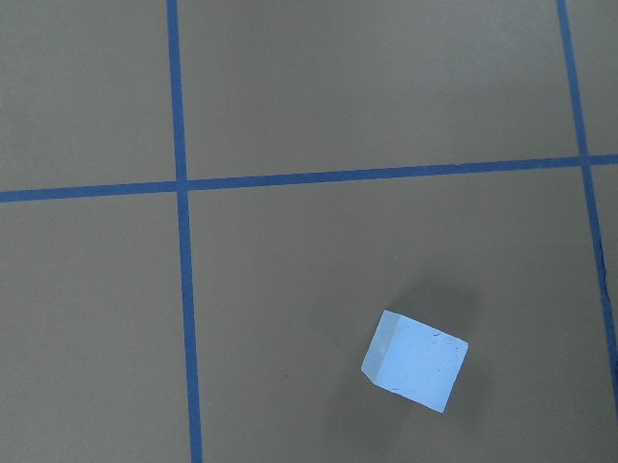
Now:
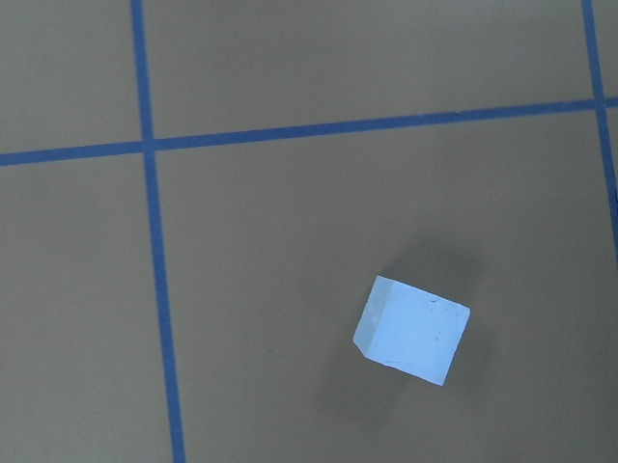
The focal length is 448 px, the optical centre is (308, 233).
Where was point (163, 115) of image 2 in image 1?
[197, 159]
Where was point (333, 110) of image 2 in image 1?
[348, 160]
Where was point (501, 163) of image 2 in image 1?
[497, 211]
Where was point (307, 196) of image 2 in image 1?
[322, 235]
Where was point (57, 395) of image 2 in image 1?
[87, 412]
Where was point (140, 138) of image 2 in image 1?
[175, 179]
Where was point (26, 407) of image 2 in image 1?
[57, 422]
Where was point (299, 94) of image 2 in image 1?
[318, 144]
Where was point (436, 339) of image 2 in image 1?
[438, 369]
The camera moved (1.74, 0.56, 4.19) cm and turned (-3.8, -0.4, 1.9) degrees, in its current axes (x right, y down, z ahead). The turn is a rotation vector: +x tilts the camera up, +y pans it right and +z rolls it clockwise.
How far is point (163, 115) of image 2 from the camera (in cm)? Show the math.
Same point in image 1: (197, 159)
Lens distortion: small
Without the rotation = (197, 159) rotated by (3.8, 0.4, -1.9) degrees = (196, 132)
Shift in x = 196 - 163 = 33 px
Pixels from centre = 196 - 308 = -112 px
Depth = (focal length * move right - pixels from centre * move ahead) / shift = (448 * 1.74 - (-112) * 4.19) / 33 = (779.52 - (-469.28)) / 33 = 1248.8 / 33 = 37.8 cm
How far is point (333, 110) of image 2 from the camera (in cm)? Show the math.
Same point in image 1: (348, 160)
Lens distortion: small
Without the rotation = (348, 160) rotated by (3.8, 0.4, -1.9) degrees = (349, 128)
Shift in y = 128 - 110 = 18 px
Pixels from centre = 128 - 233 = -105 px
Depth = (focal length * move down - pixels from centre * move ahead) / shift = (448 * 0.56 - (-105) * 4.19) / 18 = (250.88 - (-439.95)) / 18 = 690.83 / 18 = 38.4 cm
